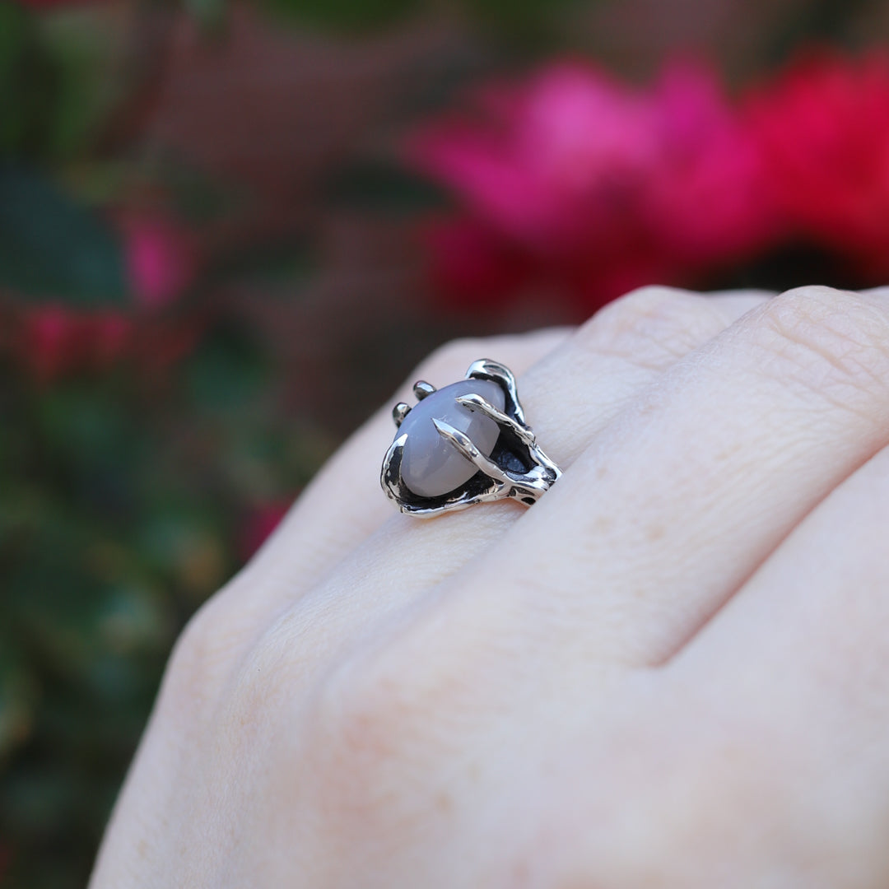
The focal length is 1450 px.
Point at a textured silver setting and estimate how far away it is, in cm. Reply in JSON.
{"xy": [493, 470], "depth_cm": 16.0}
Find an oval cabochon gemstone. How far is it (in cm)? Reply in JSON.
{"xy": [435, 452], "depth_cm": 16.2}
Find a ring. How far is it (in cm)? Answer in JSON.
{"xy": [465, 447], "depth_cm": 16.1}
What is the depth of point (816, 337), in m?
0.153
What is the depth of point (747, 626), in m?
0.135
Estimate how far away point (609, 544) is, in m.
0.142
